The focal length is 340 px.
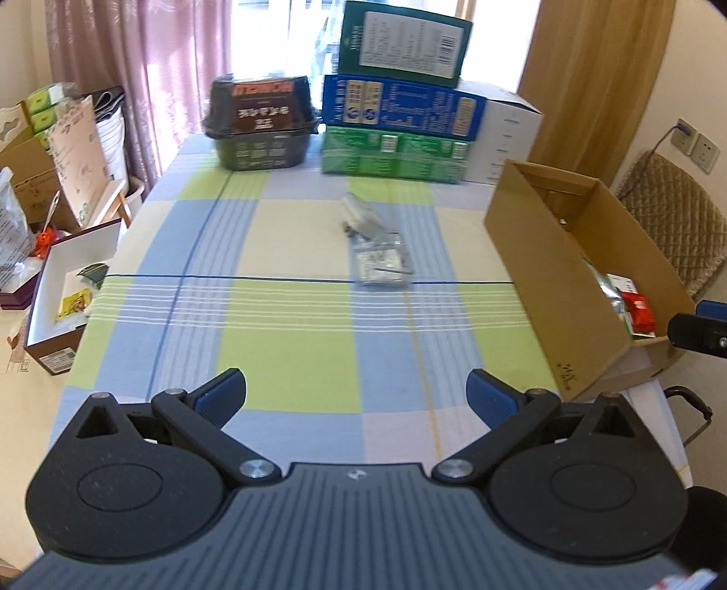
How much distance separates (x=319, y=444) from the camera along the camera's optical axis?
28.2cm

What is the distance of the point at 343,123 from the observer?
1.675ft

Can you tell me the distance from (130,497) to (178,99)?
1670mm

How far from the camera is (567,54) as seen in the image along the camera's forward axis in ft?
1.791

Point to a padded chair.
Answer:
(673, 227)

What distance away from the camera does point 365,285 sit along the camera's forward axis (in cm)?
41.8

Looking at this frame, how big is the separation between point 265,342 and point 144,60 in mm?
1498

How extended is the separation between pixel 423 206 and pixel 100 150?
4.166 feet

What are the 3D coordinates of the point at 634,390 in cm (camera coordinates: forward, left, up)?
(33.6, -38.3, -14.0)

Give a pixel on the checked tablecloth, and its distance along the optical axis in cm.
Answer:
(291, 318), 37.4 cm

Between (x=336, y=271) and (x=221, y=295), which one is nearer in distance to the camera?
(x=221, y=295)

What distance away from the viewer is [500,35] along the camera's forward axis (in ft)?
2.090

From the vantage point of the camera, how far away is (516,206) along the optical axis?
16.92 inches

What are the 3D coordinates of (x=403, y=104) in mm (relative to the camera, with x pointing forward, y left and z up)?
(488, -74, 299)

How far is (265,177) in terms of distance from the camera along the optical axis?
1.829ft

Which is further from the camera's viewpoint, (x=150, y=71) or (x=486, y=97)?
(x=150, y=71)

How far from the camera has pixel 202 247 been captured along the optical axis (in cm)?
43.2

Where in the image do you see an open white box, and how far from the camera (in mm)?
(68, 291), 640 mm

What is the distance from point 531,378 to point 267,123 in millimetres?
529

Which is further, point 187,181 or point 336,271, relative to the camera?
point 187,181

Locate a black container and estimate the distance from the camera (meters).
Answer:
(259,123), 0.486 meters
